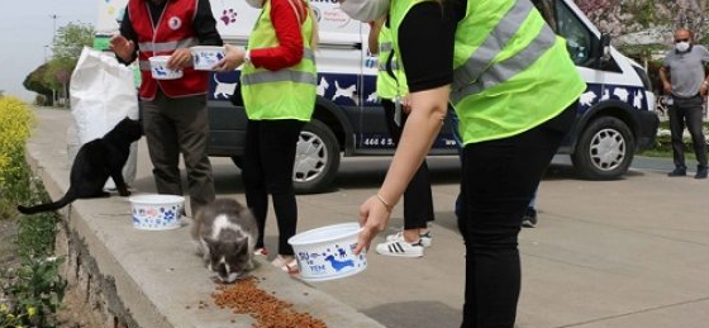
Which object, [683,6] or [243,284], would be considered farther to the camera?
[683,6]

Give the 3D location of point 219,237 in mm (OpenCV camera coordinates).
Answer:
(-594, 323, 3380)

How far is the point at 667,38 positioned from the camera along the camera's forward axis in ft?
88.3

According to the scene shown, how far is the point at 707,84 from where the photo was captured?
33.0ft

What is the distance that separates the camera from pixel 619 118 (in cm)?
920

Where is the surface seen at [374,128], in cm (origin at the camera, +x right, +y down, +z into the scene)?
(20, -36, 790)

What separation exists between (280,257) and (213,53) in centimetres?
118

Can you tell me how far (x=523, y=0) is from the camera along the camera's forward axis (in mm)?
2562

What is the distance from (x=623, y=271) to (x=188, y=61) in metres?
2.92

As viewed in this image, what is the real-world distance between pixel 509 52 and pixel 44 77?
67.7 m

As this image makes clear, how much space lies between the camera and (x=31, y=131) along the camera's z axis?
10717 mm

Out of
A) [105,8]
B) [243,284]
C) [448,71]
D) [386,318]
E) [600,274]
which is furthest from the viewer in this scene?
[105,8]

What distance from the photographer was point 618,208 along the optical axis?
724cm

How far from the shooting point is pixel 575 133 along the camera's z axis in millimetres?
8769

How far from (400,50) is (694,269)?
11.0ft

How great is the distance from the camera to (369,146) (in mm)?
7942

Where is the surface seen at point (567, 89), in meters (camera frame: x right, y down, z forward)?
(0.72, -0.25, 2.59)

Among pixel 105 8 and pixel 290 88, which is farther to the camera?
pixel 105 8

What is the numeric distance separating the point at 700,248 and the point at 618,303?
5.80 ft

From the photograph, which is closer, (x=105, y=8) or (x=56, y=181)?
(x=56, y=181)

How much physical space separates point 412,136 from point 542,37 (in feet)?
2.13

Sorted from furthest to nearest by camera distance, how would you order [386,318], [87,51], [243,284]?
[87,51] > [386,318] > [243,284]

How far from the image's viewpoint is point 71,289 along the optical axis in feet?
15.7
